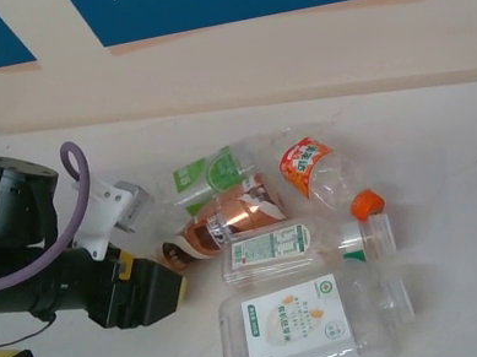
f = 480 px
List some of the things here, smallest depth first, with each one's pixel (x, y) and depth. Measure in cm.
bottle with green label: [251, 259]; 44.7 cm
clear plastic bottle: [325, 177]; 48.2 cm
brown plastic bottle: [253, 204]; 48.7 cm
bottle with green label: [195, 184]; 53.5 cm

